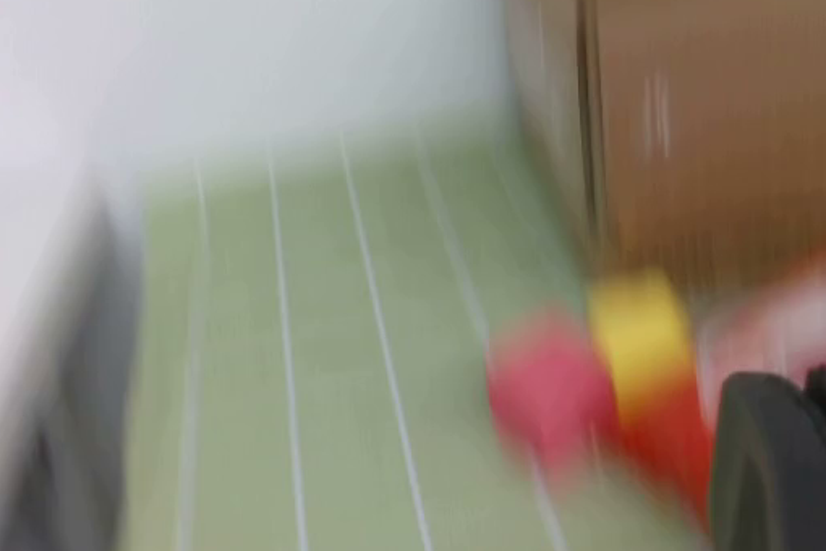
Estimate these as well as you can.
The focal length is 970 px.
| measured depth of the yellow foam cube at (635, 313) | 43cm |
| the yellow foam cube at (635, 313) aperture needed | 4cm |
